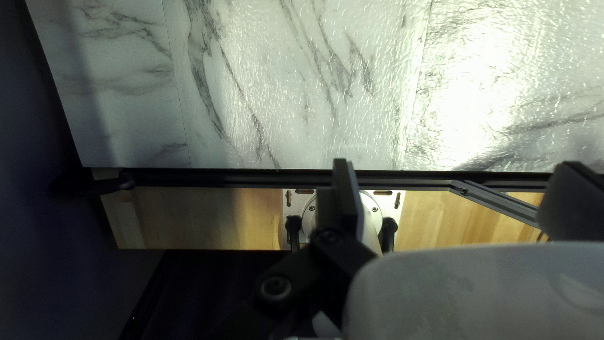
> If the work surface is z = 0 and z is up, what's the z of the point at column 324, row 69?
0.0 centimeters
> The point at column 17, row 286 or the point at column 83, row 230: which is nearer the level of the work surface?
The point at column 83, row 230
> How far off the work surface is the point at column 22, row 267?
12.4 centimeters
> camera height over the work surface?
44.0 centimeters
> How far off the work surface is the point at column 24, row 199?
8.5 centimeters
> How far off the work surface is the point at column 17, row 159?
7.3 centimeters
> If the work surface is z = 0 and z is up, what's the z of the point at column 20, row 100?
4.2 centimeters
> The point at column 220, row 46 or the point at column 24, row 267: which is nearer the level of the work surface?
The point at column 220, row 46
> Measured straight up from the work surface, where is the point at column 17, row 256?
12.3 centimeters
